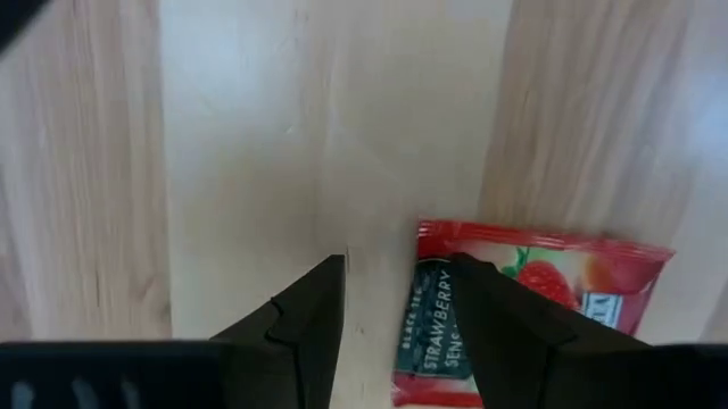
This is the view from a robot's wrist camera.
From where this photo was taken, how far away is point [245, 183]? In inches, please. It's about 4 in away.
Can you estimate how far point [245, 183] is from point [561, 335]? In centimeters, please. About 8 cm, straight-line.
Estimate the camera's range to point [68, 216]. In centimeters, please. 11 cm from the camera.
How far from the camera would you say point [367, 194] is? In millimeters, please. It's roughly 106 mm from the lens.
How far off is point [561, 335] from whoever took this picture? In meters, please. Estimated at 0.06 m.
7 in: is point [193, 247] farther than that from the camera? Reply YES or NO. NO
